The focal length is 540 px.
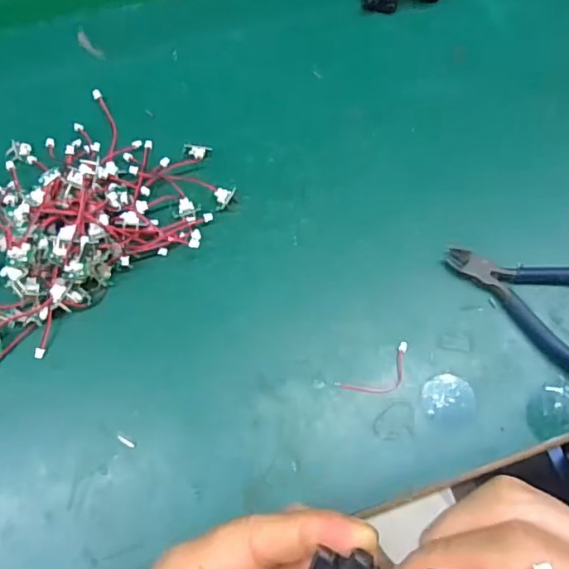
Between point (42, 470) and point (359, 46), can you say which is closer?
point (42, 470)

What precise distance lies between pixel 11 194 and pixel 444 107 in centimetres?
27.1

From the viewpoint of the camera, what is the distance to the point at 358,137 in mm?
340

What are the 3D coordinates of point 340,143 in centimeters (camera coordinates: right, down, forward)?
(3.6, -8.9, 33.9)

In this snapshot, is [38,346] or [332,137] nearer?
[38,346]

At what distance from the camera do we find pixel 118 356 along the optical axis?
291mm

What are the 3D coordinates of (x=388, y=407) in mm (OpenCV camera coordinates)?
(54, 63, 285)

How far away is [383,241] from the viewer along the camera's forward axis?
316mm

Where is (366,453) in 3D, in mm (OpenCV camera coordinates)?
(41, 85, 279)

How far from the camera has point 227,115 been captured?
344mm

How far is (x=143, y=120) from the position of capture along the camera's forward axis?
338 millimetres

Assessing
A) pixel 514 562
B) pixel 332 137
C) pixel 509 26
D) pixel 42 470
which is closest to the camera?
pixel 514 562

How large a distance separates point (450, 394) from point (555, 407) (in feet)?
0.179

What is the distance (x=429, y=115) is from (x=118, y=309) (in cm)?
22.6

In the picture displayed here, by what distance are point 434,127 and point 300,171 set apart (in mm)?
92

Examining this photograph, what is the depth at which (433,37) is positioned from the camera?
36.9cm

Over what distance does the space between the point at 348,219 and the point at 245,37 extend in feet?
0.499

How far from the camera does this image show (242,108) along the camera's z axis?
347 millimetres

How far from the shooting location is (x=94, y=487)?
0.271 m

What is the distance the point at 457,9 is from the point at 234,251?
0.248 m

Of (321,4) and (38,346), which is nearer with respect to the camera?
(38,346)

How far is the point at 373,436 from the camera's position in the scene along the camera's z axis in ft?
0.922

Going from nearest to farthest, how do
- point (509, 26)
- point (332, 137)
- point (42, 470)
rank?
point (42, 470) → point (332, 137) → point (509, 26)
